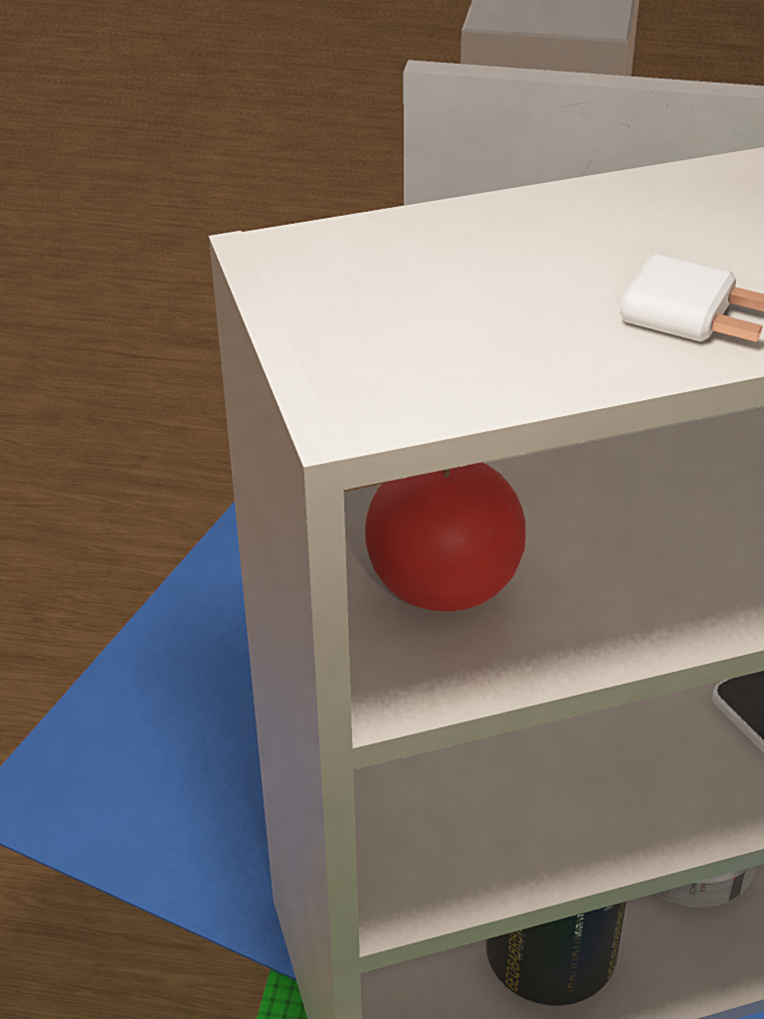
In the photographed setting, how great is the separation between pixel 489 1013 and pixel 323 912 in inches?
8.70

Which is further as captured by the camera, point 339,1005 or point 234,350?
point 339,1005

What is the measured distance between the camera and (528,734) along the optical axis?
0.884m

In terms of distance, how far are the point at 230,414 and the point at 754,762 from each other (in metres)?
0.367

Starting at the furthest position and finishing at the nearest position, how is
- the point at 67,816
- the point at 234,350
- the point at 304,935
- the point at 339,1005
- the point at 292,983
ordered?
the point at 67,816, the point at 292,983, the point at 304,935, the point at 339,1005, the point at 234,350

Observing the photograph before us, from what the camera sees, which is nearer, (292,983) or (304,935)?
(304,935)

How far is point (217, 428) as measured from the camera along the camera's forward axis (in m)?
2.410

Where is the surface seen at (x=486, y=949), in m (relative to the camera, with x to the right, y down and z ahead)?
(0.065, 0.274, 0.954)

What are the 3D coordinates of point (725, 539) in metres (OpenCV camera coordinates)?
(0.172, 0.015, 0.767)

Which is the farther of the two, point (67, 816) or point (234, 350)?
point (67, 816)

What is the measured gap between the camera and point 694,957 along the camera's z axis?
958 millimetres

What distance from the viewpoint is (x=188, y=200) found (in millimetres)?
2941

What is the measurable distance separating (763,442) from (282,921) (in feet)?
1.417

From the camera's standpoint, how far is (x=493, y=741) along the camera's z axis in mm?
881

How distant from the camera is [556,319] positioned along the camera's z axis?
62.7cm

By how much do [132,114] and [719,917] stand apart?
258.6cm

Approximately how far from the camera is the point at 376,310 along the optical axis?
633mm

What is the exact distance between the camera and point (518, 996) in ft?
3.081

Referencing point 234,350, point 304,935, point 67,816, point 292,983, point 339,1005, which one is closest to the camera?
point 234,350

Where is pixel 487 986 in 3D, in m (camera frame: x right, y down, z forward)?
(0.065, 0.294, 0.945)

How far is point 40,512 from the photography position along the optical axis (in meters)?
2.263

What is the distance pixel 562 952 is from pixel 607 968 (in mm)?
51

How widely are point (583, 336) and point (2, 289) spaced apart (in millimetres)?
2251
